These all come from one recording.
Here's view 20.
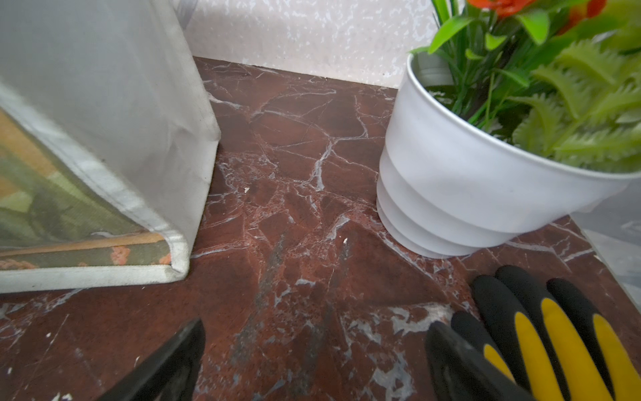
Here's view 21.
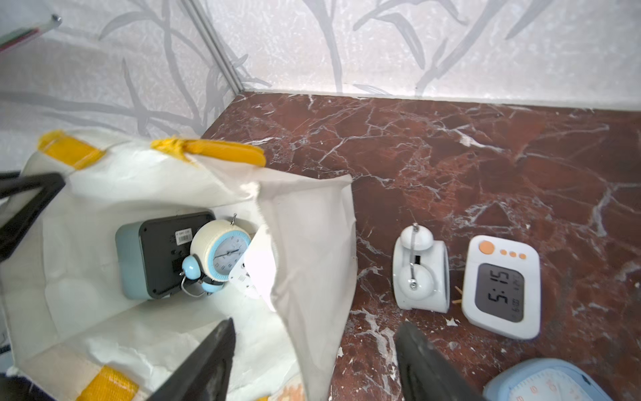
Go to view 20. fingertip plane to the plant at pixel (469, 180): 45 mm
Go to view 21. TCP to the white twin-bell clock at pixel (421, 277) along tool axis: 107 mm
